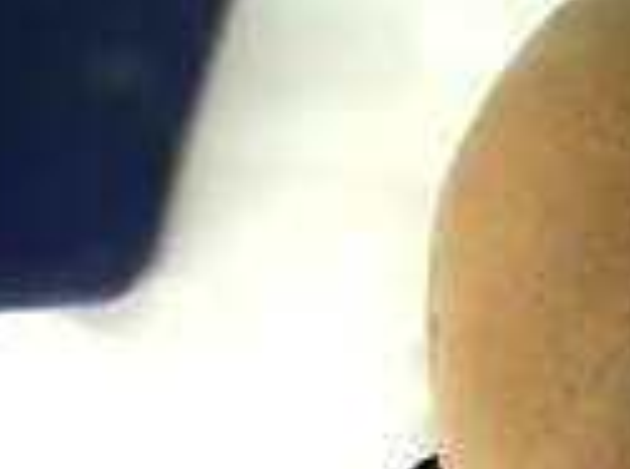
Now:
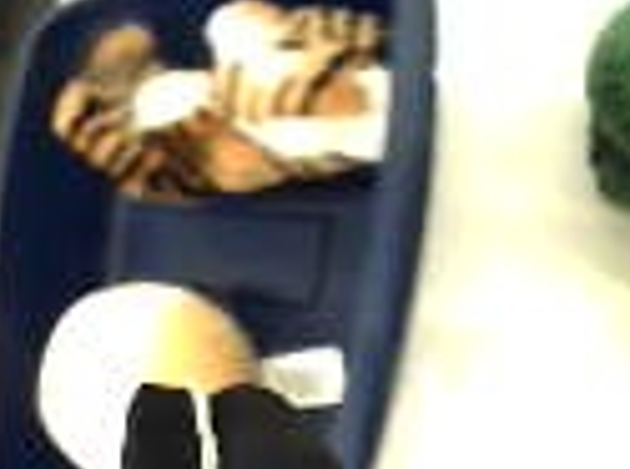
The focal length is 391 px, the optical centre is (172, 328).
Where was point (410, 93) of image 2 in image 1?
moved
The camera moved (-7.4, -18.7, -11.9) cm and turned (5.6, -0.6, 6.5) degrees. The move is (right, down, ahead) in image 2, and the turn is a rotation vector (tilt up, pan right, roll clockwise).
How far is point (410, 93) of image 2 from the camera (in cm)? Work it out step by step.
In image 1: it moved, so can't triangulate
Estimated depth: about 9.2 cm
